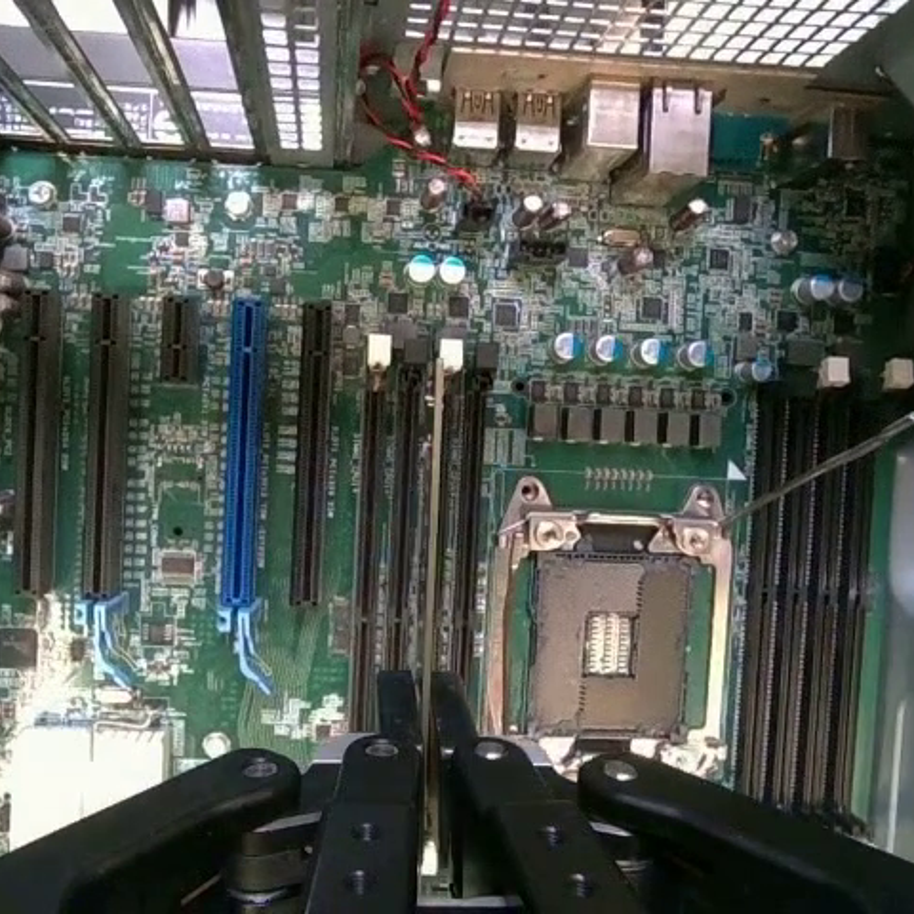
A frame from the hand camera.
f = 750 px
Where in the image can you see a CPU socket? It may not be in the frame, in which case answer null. 614,638
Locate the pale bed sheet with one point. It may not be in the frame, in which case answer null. null
